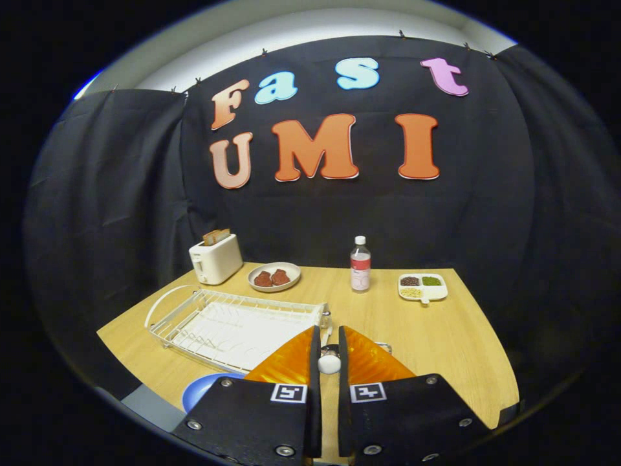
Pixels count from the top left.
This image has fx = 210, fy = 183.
How long would a straight line from the spot at (x=493, y=281) to the wooden tabletop at pixel (x=425, y=330) be? (Unit: mm) Roughly is fine.
About 567 mm.

How long would a straight line from the spot at (x=320, y=185) to the empty dish rack at pixel (x=233, y=323) be? (Unit: mm) Roughly is fine.
About 605 mm.

How long would a straight line from the spot at (x=296, y=136) to the spot at (x=299, y=241) be? (Unit: mm) Roughly is fine.
About 488 mm.

How long would a straight line from the spot at (x=465, y=293) to the spot at (x=286, y=125) be? (Unit: mm) Roughly is fine.
About 922 mm.

Is the camera more than 540 mm away from the wooden tabletop at pixel (x=425, y=330)? (yes/no)
No.

Which is closest to the camera between the empty dish rack at pixel (x=233, y=323) and the spot at (x=286, y=125)?
The empty dish rack at pixel (x=233, y=323).

Quick one: depth of the spot at (x=465, y=293)? (Unit: mm) Roughly is fine.
About 464 mm.

